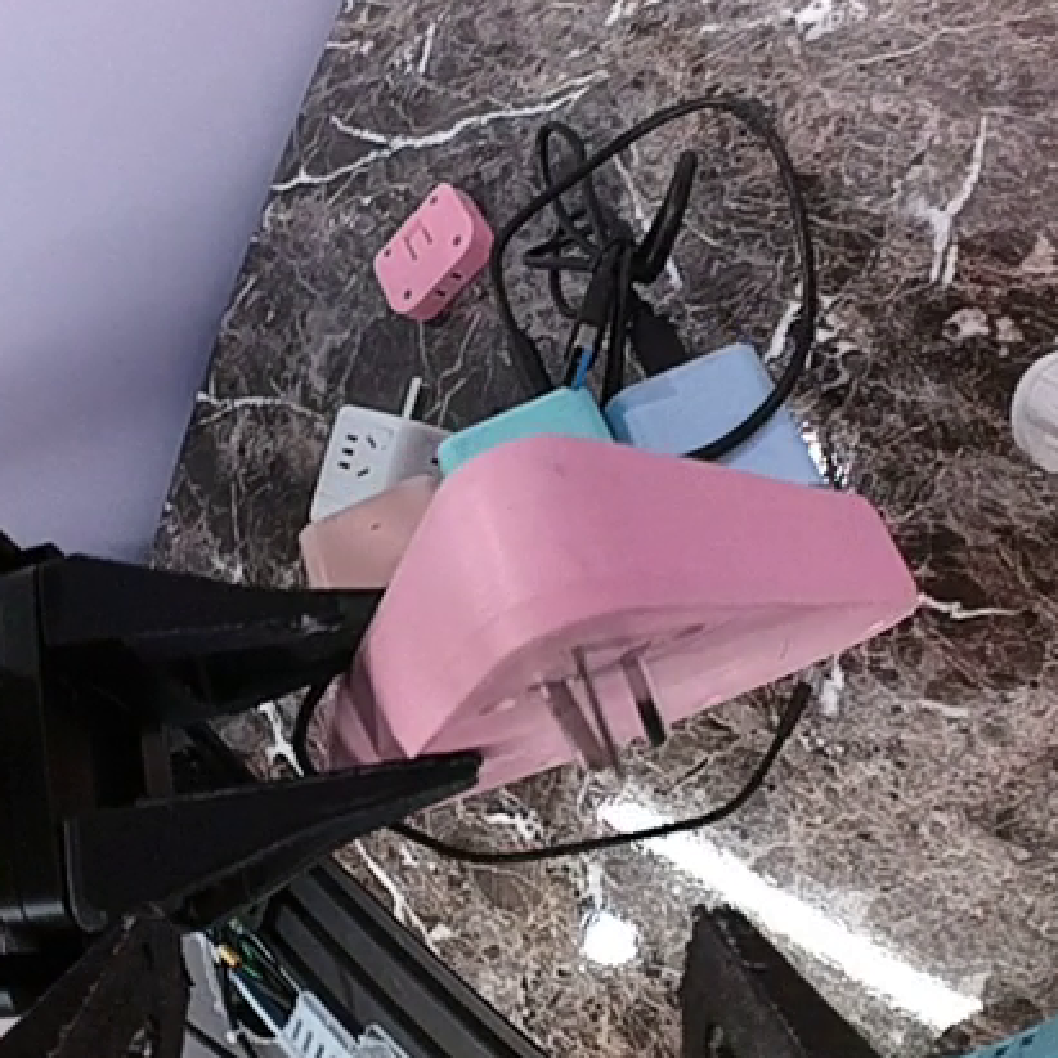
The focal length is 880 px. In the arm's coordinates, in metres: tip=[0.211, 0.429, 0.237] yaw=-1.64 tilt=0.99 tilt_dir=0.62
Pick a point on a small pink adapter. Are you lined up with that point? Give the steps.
Small pink adapter: at (593, 593)
Where the gripper would land if lowered straight down: (918, 793)
Offset right in the image ≈ 0.006 m (as if seen from straight overhead; perspective puts the point's pixel left of the landing spot)
Offset up in the image ≈ 0.046 m
Image right, in the arm's axes = (cos(yaw), sin(yaw)) = (cos(-1.64), sin(-1.64)) = (-0.069, -0.998)
Image up, in the arm's axes = (-sin(yaw), cos(yaw)) = (0.998, -0.069)
Move = offset right * image right + offset up * image up = 0.006 * (-0.069, -0.998) + 0.046 * (0.998, -0.069) = (0.045, -0.009) m
New position = tip + move = (0.211, 0.429) + (0.045, -0.009) = (0.256, 0.420) m
Length of the move = sqrt(0.045^2 + (-0.009)^2) = 0.046 m
Lined up (within 0.02 m)? 0.046 >= 0.02, so no
